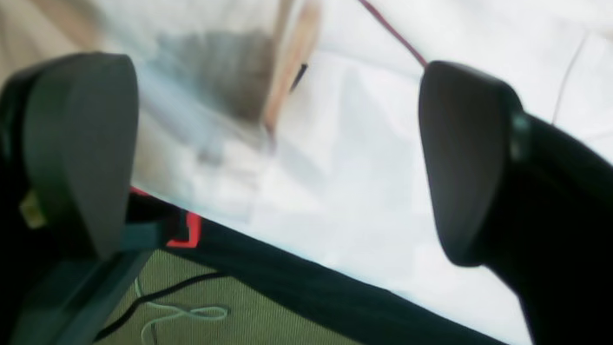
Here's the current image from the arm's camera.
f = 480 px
For the point at (429,46) versus the point at (159,303), closer to the camera is the point at (429,46).
From where the picture was taken, the point at (471,303) is about 22.5cm away.
The estimated depth of the point at (54,329) from the camera is 26.1cm.
From where the picture was taken, the point at (187,10) is about 17.1cm away.
The distance separating the point at (471,303) and the point at (54,329) is roughly 21.8cm.
The z-distance from the camera to the point at (39,80) is 6.9cm.
The point at (159,303) and the point at (39,80) are 116.1cm apart.
From the lens, the point at (488,198) is about 7.8cm away.
